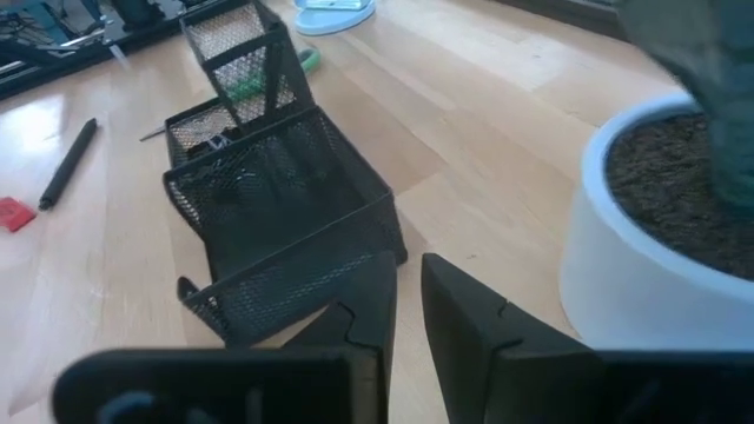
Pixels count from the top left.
Work out how much the end effector should move sideways and vertically to point at the pot at (660, 236). Right by 2.9 inches, up by 0.4 inches.
The organizer at (277, 218), left of the hand or right of it? Left.
How far to go forward till I'm level with the pot at (660, 236)? About 0.3 inches.
